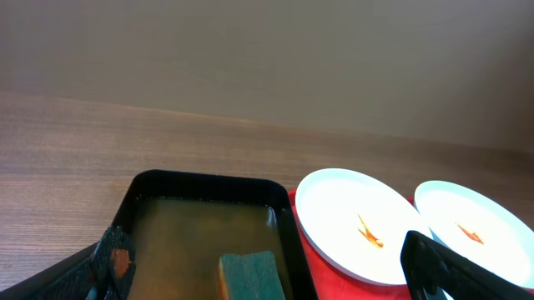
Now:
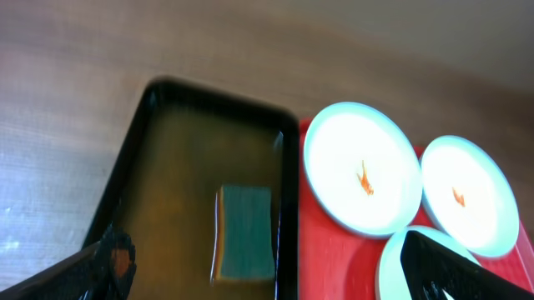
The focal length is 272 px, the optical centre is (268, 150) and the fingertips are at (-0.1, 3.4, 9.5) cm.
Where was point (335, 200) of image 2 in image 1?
[346, 257]
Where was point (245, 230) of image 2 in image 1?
[253, 298]
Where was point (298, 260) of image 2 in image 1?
out of view
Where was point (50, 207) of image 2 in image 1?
out of view
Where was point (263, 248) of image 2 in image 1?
out of view
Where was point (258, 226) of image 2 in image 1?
[267, 291]
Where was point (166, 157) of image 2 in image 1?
[156, 244]
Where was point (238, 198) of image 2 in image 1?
[239, 265]
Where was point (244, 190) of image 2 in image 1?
[244, 256]
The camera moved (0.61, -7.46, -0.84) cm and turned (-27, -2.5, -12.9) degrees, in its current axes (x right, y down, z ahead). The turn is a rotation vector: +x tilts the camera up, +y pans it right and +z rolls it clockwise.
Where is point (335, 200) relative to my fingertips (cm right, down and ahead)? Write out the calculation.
Same point in image 1: (346, 257)
Lens distortion: small
With the camera's turn undone = (346, 257) rotated by (27, 2.5, 12.9) degrees = (342, 140)
Shift in y = 140 - 200 = -60 px
Pixels from centre = 140 - 150 = -10 px
Depth = (focal length · move down - pixels from centre · move ahead) / shift = (272 · (-7.46) - (-10) · (-0.84)) / (-60) = (-2029.12 - 8.4) / (-60) = -2037.52 / (-60) = 34.0 cm
Right of the camera = (x - centre x) · depth / focal length = (335 - 268) · 34.0 / 272 = 8.4 cm
Down from the camera = (y - centre y) · depth / focal length = (200 - 150) · 34.0 / 272 = 6.2 cm
Offset = (right, down, depth) - fingertips = (8.4, 6.2, 34.0) - (-0.1, 3.4, 9.5) = (8.5, 2.8, 24.5) cm
Is that point where the fingertips would close? no
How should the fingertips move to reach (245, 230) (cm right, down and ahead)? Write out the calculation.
Same point in image 1: (253, 298)
Lens distortion: small
With the camera's turn undone = (253, 298) rotated by (27, 2.5, 12.9) degrees = (251, 153)
Shift in y = 153 - 230 = -77 px
Pixels from centre = 153 - 150 = 3 px
Depth = (focal length · move down - pixels from centre · move ahead) / shift = (272 · (-7.46) - 3 · (-0.84)) / (-77) = (-2029.12 - (-2.52)) / (-77) = -2026.6 / (-77) = 26.3 cm
Right of the camera = (x - centre x) · depth / focal length = (245 - 268) · 26.3 / 272 = -2.2 cm
Down from the camera = (y - centre y) · depth / focal length = (230 - 150) · 26.3 / 272 = 7.7 cm
Offset = (right, down, depth) - fingertips = (-2.2, 7.7, 26.3) - (-0.1, 3.4, 9.5) = (-2.1, 4.3, 16.8) cm
Is that point where the fingertips would close? no
